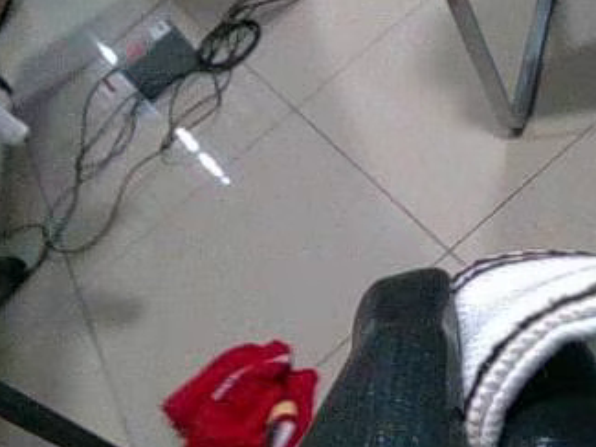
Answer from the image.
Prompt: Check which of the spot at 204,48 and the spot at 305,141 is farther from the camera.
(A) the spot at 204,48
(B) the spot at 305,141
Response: A

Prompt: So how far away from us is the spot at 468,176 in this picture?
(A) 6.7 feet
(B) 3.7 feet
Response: B

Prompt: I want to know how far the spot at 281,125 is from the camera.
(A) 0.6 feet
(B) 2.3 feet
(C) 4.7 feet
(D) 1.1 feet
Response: C

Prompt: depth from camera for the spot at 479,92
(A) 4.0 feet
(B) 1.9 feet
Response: A

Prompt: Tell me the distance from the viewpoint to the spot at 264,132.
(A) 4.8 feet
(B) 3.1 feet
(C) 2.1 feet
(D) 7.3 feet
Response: A

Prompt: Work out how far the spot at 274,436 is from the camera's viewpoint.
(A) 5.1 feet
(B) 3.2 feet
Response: B

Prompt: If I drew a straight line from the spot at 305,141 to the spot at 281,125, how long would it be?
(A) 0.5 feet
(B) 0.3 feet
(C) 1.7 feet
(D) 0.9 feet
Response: B

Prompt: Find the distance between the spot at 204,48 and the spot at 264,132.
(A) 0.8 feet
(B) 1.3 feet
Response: B

